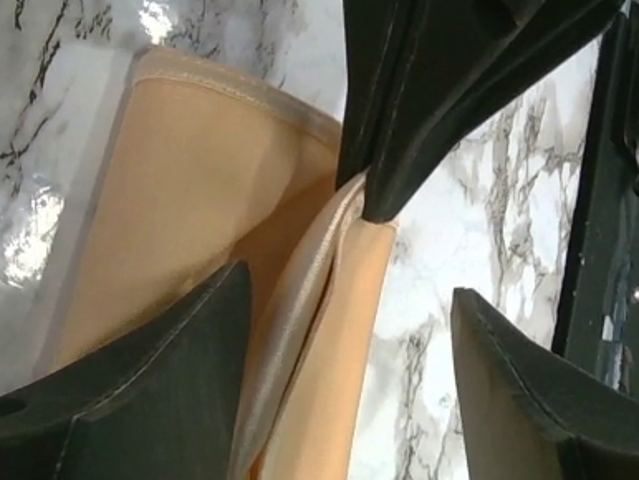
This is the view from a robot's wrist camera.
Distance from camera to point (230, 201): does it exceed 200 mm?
No
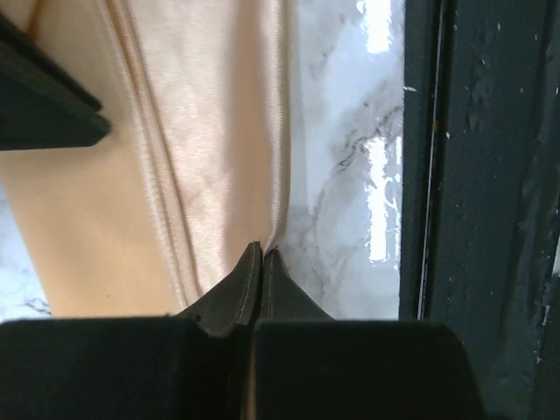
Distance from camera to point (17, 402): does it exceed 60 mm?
No
